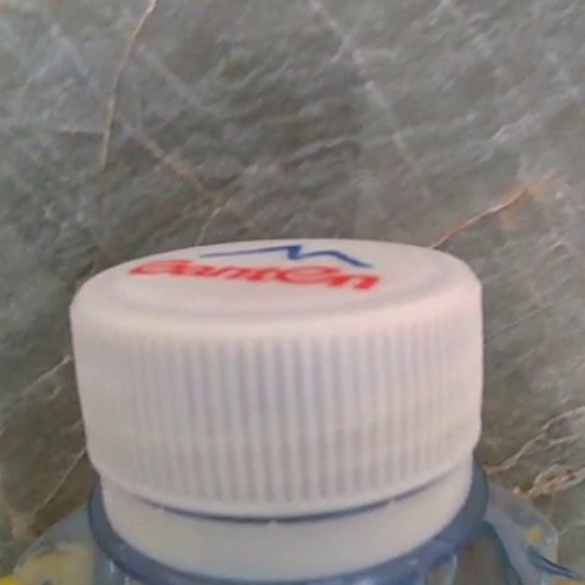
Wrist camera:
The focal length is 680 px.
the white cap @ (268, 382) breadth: 1.6 inches
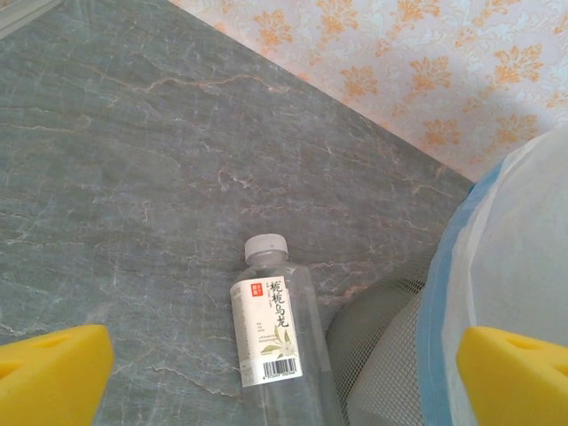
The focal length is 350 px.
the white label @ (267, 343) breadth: 1.9 inches
